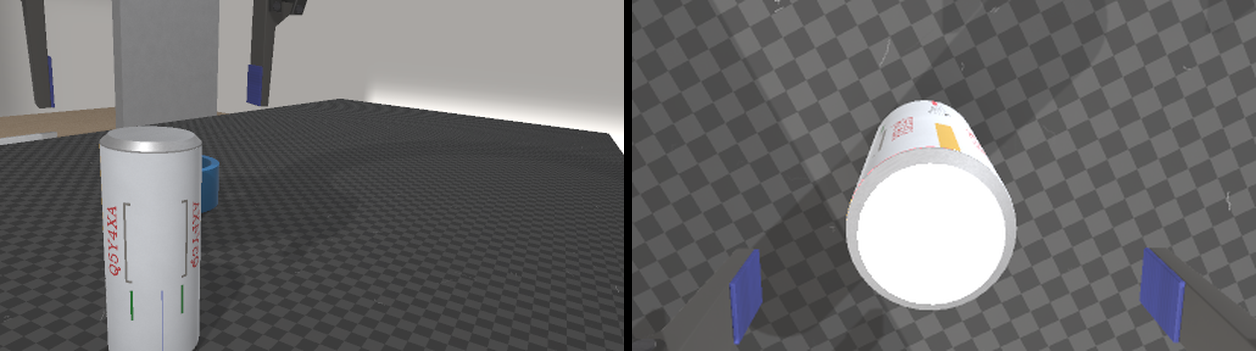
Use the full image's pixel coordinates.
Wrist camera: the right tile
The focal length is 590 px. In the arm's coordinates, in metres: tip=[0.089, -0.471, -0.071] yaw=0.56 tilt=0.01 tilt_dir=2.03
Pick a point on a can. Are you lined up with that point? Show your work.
Can: pixel (930, 211)
Where the gripper would land: (948, 253)
Offset right in the picture ≈ -0.005 m
Offset up in the picture ≈ 0.013 m
Picture right, in the arm's axes = (cos(yaw), sin(yaw)) = (cos(0.56), sin(0.56)) = (0.847, 0.531)
Picture up, in the arm's axes = (-sin(yaw), cos(yaw)) = (-0.531, 0.847)
Move = offset right × picture right + offset up × picture up = -0.005 × (0.847, 0.531) + 0.013 × (-0.531, 0.847) = (-0.011, 0.008) m
Target = tip + move = (0.089, -0.471) + (-0.011, 0.008) = (0.078, -0.463) m
Distance to move = √((-0.011)² + 0.008²) = 0.014 m
Lined up (within 0.02 m)? 0.014 < 0.02, so yes
